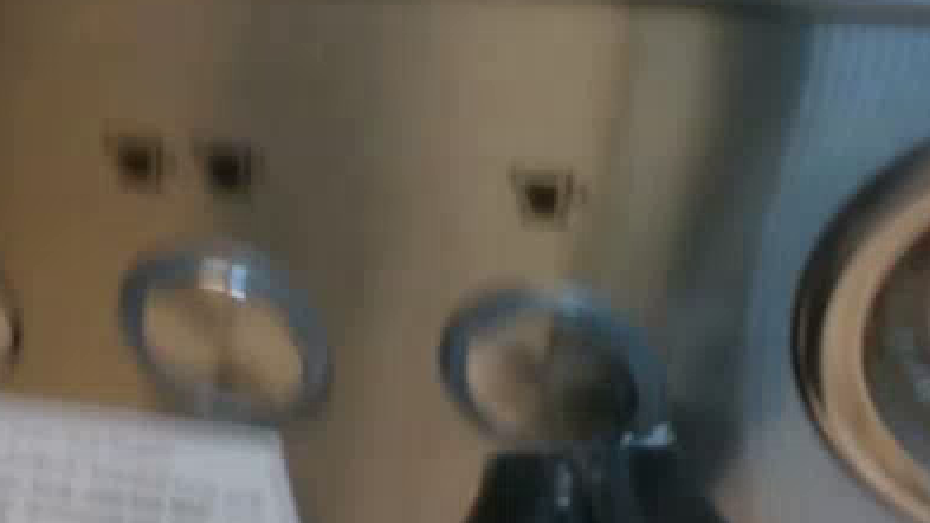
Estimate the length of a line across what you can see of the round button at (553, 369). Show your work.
True size ≈ 2.0 cm
Opposite edges: (438, 369), (659, 369)
Size in pixels = 659 - 438 = 221 px
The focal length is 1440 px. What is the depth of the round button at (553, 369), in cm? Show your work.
Depth = focal length × true size / size in pixels = 1440 × 2.0 / 221 = 13.0 cm
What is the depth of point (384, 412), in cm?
13.5
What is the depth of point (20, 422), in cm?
14.7
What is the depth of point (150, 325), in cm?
13.5
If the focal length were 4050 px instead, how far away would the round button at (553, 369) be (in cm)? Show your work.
Depth = focal length × true size / size in pixels = 4050 × 2.0 / 221 = 36.7 cm
